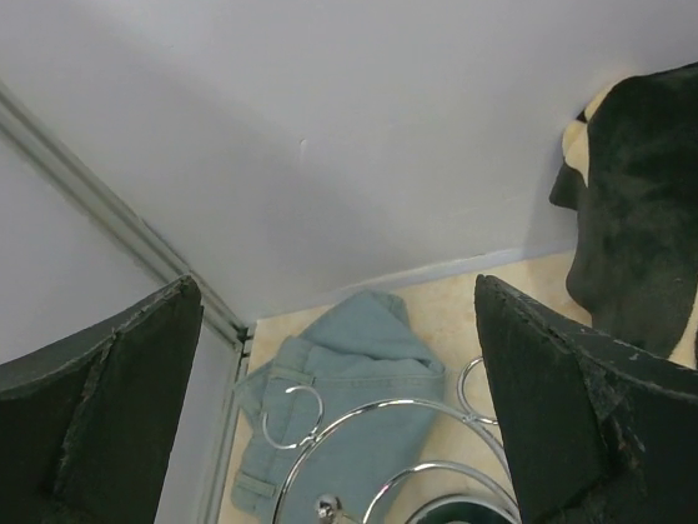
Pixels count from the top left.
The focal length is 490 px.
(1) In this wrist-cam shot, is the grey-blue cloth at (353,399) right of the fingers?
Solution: yep
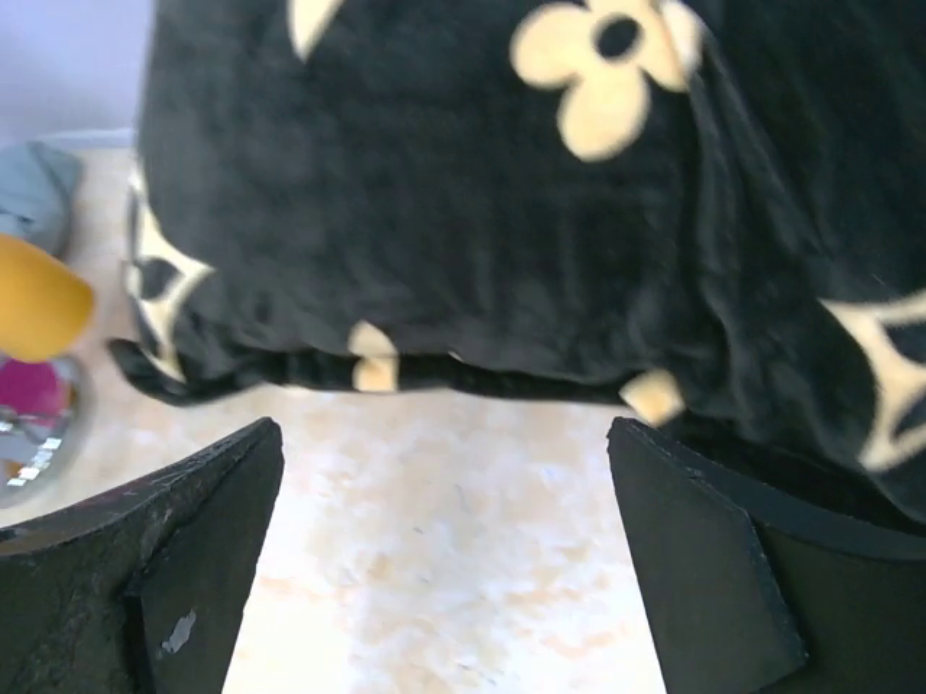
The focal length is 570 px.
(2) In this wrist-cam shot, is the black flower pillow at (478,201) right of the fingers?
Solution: yep
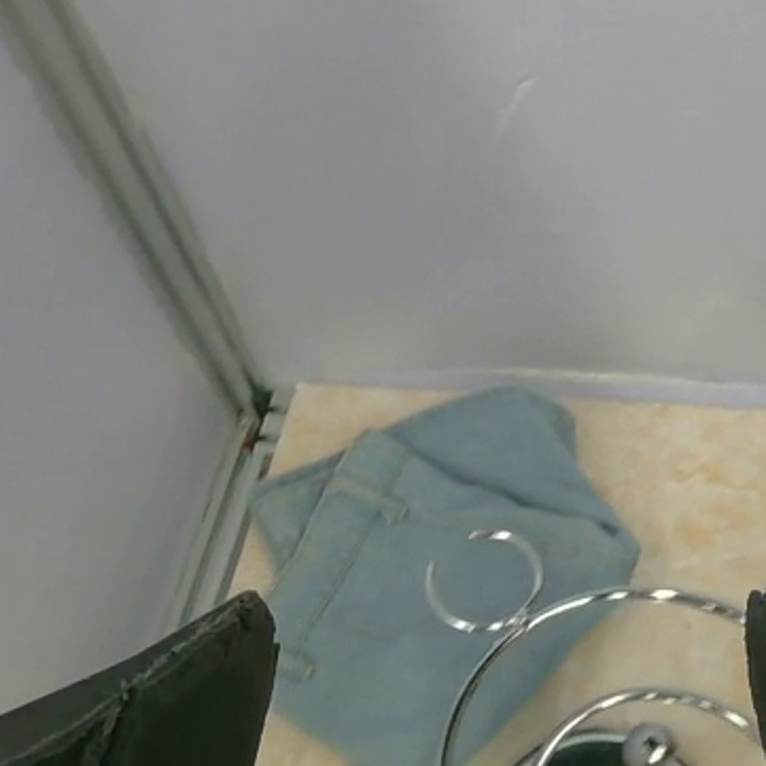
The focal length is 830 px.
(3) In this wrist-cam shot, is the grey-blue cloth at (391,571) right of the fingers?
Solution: nope
